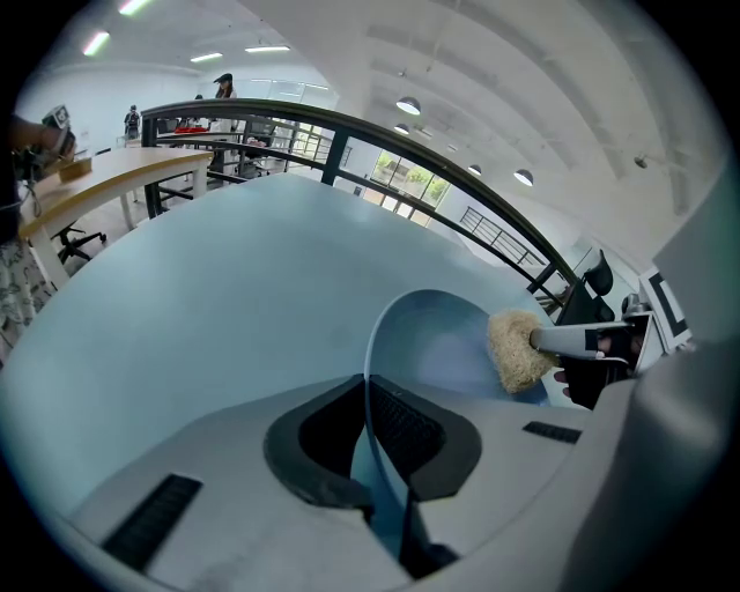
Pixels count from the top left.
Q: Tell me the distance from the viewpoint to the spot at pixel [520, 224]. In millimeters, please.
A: 664
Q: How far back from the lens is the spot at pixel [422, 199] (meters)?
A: 6.473
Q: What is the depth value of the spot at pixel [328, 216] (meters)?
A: 0.328
